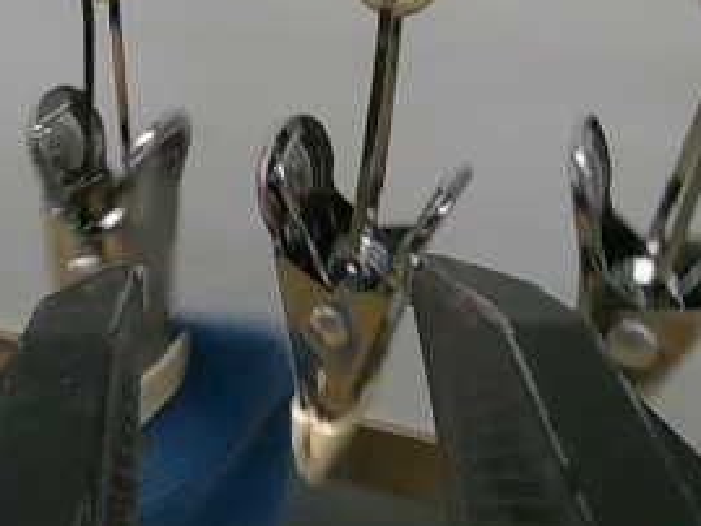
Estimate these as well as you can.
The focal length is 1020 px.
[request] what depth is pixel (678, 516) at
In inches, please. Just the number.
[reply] 2.7
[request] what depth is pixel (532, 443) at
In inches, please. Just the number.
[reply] 3.0
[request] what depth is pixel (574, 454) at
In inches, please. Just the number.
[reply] 2.8
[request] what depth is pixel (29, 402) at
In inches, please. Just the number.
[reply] 2.8
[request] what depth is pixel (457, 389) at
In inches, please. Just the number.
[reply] 3.7
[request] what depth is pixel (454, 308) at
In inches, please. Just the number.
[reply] 3.7
